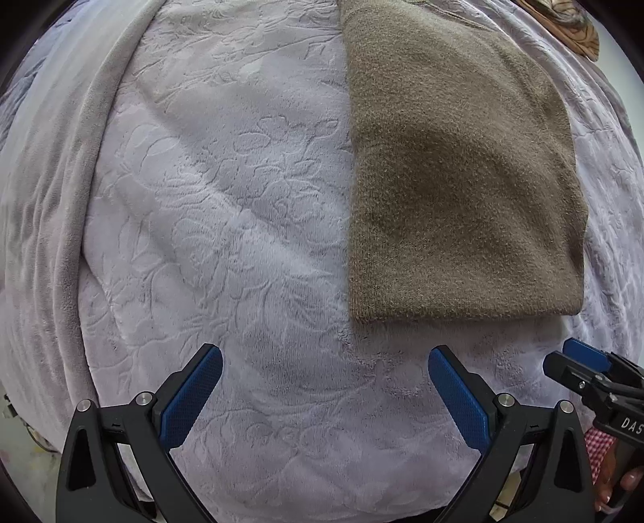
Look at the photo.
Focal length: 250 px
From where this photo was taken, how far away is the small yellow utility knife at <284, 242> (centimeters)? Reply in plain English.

There isn't a small yellow utility knife in this view.

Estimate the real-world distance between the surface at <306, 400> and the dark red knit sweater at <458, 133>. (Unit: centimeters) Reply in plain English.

I'd need a view that shows the dark red knit sweater, and this one doesn't.

